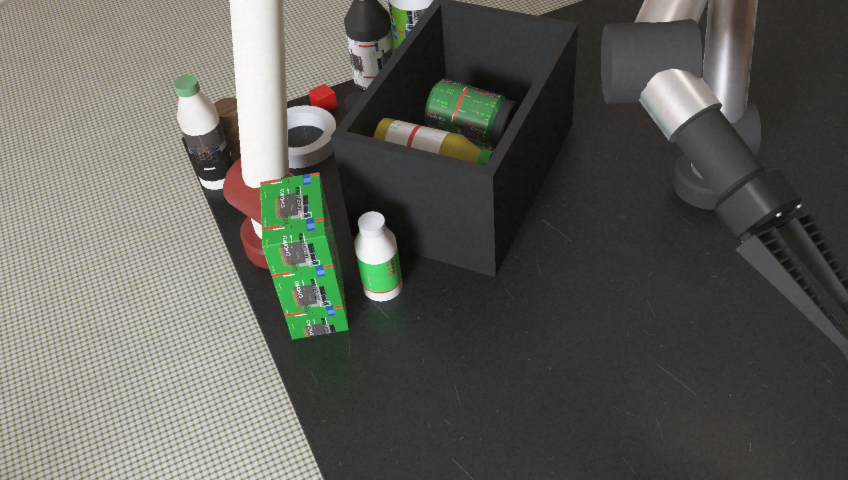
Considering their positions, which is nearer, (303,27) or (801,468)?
(801,468)

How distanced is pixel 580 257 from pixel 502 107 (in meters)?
0.212

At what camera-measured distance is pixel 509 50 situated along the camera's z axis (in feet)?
3.839

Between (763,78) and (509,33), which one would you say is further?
(763,78)

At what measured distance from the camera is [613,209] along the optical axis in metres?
1.119

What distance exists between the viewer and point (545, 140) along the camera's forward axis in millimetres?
1111

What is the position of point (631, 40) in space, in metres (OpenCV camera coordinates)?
(0.177, -0.170, 0.740)

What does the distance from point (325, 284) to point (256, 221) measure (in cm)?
14.6

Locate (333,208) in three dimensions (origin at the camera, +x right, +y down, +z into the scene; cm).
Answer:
(-12.1, -4.2, 116.0)

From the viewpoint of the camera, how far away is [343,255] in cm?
110.2

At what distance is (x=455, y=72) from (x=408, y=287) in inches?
13.90

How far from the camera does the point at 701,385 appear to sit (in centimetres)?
93.5

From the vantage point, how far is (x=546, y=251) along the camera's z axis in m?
1.080

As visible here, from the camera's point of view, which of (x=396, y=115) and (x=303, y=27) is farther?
(x=303, y=27)

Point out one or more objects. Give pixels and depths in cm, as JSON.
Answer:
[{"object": "bottle", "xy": [202, 133], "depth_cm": 113.0}, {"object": "cube", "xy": [323, 97], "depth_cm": 127.7}]

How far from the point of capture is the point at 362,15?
1215mm

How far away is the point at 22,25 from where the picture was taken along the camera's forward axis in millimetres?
2772

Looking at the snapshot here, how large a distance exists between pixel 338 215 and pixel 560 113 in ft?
1.061
